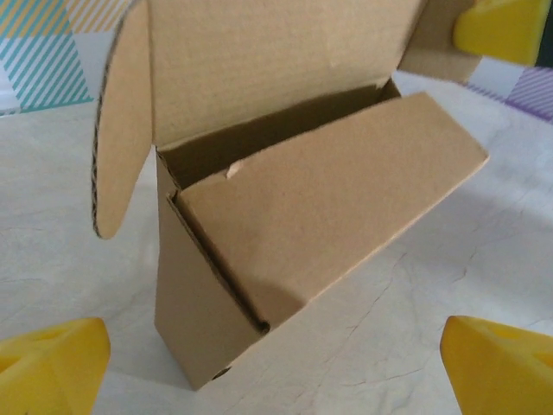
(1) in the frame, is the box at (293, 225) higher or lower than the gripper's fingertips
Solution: higher
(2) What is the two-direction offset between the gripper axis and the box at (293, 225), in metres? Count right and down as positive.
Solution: 0.006, -0.021
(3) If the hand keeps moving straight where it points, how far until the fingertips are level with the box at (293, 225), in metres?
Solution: 0.025
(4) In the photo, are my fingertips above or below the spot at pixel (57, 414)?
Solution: above
